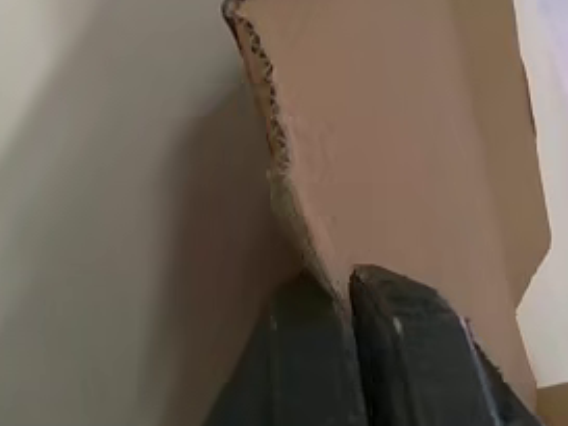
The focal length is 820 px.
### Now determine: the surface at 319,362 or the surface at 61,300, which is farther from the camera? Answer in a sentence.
In terms of distance to the camera, between the surface at 319,362 and the surface at 61,300 the larger belongs to the surface at 61,300.

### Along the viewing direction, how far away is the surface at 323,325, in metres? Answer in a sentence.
From the lens, the surface at 323,325 is about 0.077 metres away.

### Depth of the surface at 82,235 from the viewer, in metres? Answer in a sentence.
The estimated depth of the surface at 82,235 from the camera is 0.106 metres.

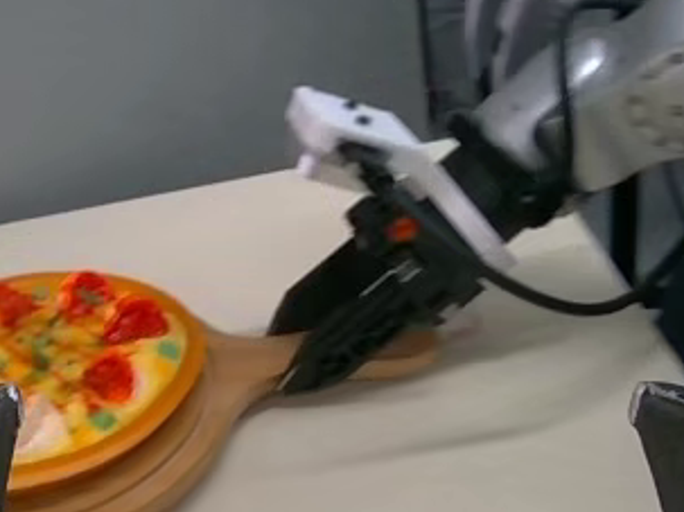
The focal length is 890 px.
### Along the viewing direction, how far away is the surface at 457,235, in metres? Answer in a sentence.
From the lens, the surface at 457,235 is about 0.350 metres away.

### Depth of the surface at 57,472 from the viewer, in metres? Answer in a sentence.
The estimated depth of the surface at 57,472 from the camera is 0.318 metres.

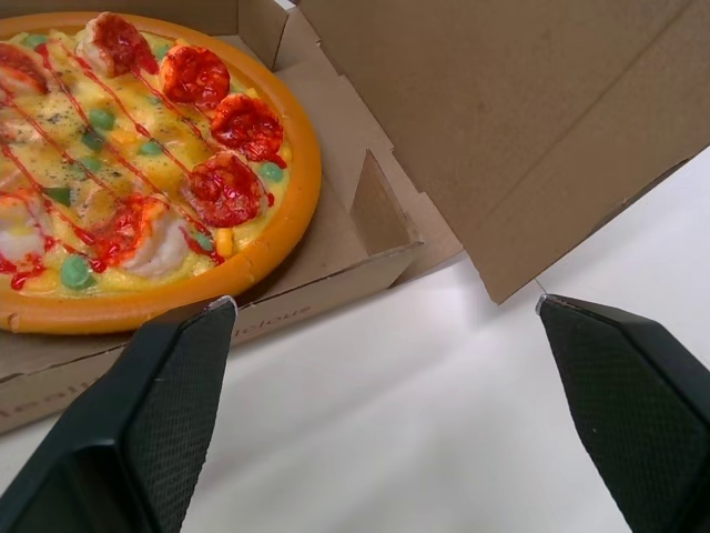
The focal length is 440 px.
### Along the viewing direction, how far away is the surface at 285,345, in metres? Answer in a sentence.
From the lens, the surface at 285,345 is about 0.175 metres away.

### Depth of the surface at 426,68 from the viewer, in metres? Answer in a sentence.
The estimated depth of the surface at 426,68 from the camera is 0.188 metres.

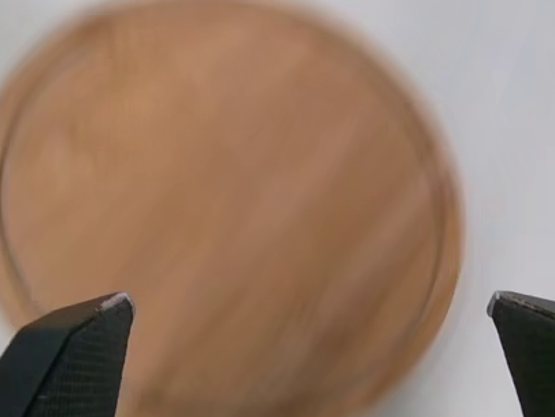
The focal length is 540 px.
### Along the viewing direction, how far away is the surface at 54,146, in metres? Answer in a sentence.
From the lens, the surface at 54,146 is about 0.204 metres away.

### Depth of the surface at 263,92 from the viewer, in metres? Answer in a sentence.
The estimated depth of the surface at 263,92 from the camera is 0.236 metres.

